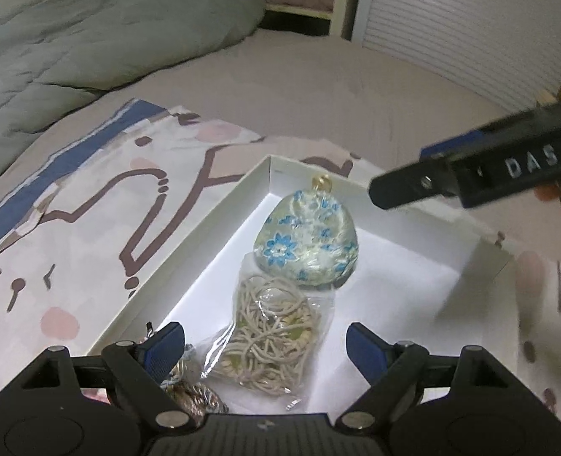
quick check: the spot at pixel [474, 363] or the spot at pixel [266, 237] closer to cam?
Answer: The spot at pixel [474, 363]
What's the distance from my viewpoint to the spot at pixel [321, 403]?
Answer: 0.195 metres
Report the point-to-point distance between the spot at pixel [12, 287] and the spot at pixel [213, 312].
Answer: 0.210 metres
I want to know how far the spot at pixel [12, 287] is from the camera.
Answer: 0.221 metres
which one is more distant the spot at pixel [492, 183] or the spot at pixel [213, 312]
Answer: The spot at pixel [213, 312]
